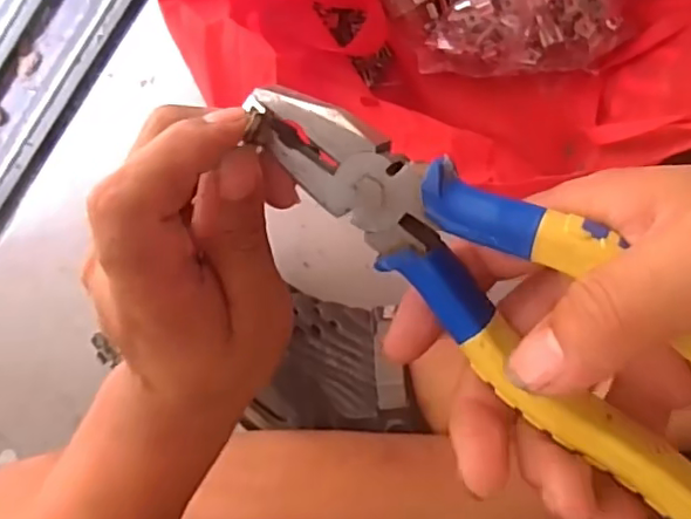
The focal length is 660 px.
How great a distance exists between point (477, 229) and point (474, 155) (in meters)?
0.229

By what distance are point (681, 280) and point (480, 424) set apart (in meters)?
0.081

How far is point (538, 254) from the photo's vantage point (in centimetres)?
18.4

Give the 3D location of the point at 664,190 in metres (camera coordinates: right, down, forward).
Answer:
(0.088, -0.019, 0.172)

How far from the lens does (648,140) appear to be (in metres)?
0.395

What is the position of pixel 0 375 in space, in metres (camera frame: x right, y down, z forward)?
(-0.300, 0.093, 0.671)

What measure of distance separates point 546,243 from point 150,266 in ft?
0.370

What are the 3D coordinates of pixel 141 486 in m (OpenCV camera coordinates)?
(-0.074, 0.082, 0.285)

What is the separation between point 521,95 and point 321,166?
301 millimetres

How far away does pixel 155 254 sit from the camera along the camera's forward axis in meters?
0.201

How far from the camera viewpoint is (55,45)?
0.583 metres

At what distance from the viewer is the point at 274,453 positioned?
425 mm

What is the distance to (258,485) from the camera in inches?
15.94

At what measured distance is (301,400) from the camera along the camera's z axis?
0.462 m

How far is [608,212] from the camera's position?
18.2 centimetres

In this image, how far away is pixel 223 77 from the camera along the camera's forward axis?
1.216 ft

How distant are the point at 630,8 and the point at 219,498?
0.397m
